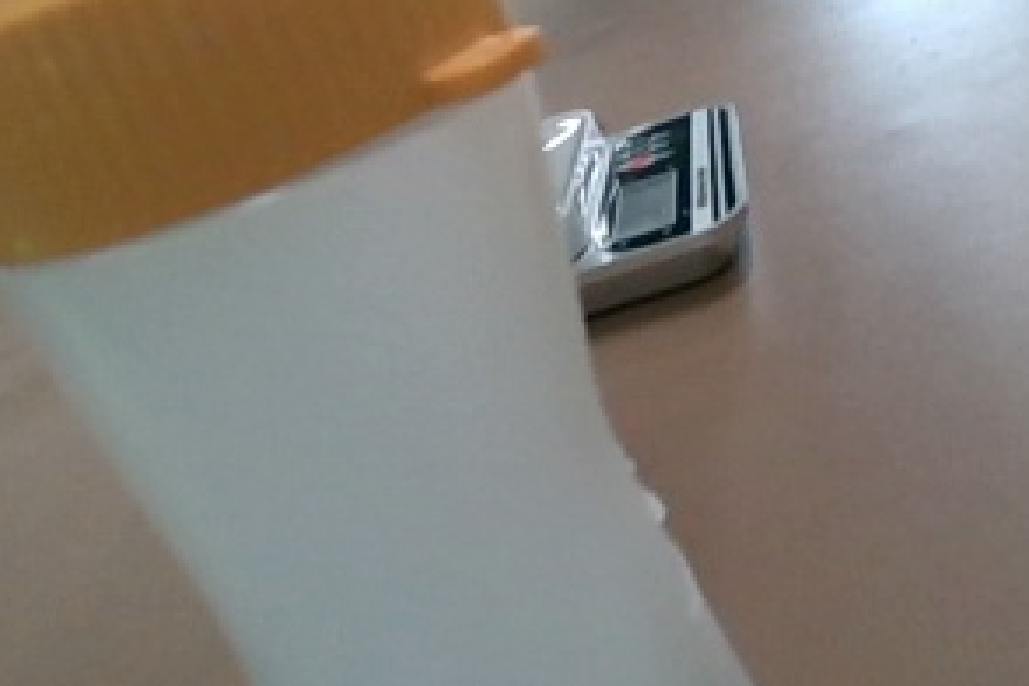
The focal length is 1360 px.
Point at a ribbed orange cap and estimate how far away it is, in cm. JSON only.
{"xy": [215, 36], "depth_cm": 10.0}
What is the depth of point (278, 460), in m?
0.111
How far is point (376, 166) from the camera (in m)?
0.107
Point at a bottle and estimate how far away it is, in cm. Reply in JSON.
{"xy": [229, 134], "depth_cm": 10.2}
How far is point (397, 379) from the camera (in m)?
0.111
